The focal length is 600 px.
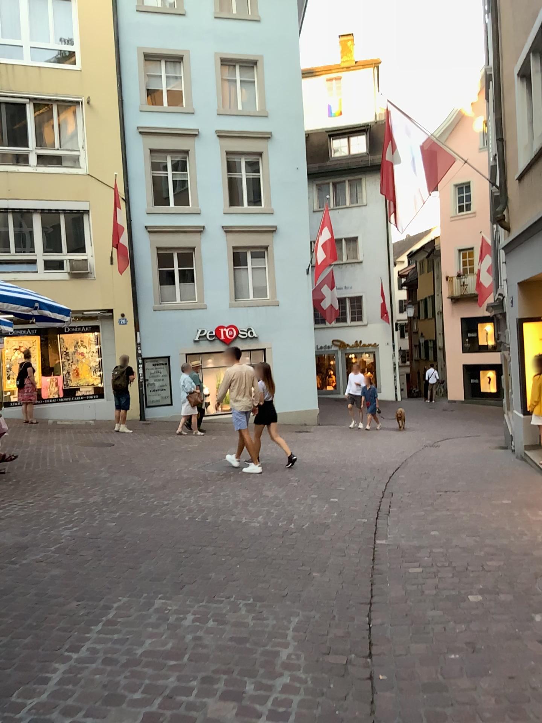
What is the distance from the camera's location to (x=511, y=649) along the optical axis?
2840mm

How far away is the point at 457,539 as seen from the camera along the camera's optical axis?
182 inches

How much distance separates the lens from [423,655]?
112 inches

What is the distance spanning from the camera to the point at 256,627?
10.4 ft

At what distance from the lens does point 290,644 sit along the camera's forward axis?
9.78 ft

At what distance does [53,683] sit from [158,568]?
145 cm

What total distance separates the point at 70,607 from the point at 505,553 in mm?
2912

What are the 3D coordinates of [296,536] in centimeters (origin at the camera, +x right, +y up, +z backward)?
(21, -147, -481)

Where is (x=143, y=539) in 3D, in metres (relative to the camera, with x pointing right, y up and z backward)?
(-0.97, -1.43, -4.63)

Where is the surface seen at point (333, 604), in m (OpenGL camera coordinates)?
(0.37, -1.46, -3.49)

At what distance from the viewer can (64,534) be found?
15.5 feet

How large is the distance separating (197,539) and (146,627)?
154cm

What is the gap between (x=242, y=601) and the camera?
3496mm

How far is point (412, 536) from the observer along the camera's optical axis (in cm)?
475

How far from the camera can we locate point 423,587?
369 centimetres
